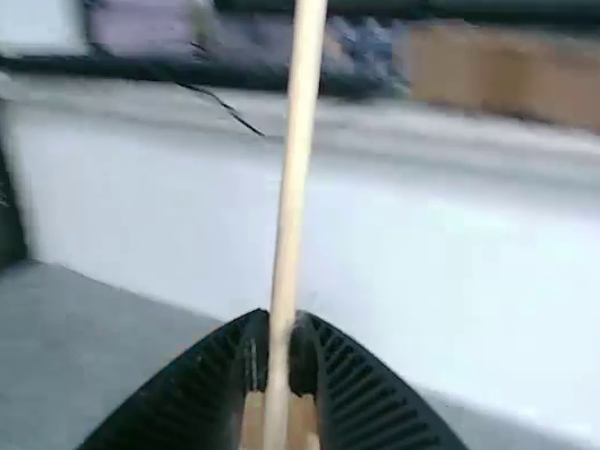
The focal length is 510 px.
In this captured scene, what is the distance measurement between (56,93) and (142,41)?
0.381ft

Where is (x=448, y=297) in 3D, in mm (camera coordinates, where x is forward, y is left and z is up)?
(467, -137, -67)

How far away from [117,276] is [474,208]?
47.4 centimetres

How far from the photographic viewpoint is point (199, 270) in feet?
1.996

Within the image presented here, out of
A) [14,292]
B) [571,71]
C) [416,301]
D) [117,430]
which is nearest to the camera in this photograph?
[117,430]

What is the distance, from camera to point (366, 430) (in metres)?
0.089

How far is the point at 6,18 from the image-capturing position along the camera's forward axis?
2.054 feet

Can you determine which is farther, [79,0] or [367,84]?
[79,0]

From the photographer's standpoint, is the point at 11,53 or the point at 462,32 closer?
the point at 462,32

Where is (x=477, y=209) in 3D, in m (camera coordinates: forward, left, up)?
(0.426, -0.149, 0.013)

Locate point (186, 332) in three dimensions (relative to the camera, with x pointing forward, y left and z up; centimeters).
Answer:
(56.8, 12.5, -11.9)

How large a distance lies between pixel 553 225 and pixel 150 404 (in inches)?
15.27

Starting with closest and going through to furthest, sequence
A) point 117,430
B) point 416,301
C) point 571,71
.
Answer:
point 117,430 < point 571,71 < point 416,301

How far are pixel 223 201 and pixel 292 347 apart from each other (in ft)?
1.446

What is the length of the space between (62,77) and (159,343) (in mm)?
315

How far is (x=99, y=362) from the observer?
1.686ft

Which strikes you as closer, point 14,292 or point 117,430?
point 117,430

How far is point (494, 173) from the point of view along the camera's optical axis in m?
0.410

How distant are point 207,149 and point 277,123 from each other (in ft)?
0.331

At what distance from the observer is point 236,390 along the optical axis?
100mm

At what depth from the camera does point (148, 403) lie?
0.091 m

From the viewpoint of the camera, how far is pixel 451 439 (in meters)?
0.084

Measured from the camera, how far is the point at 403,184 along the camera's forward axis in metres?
0.450
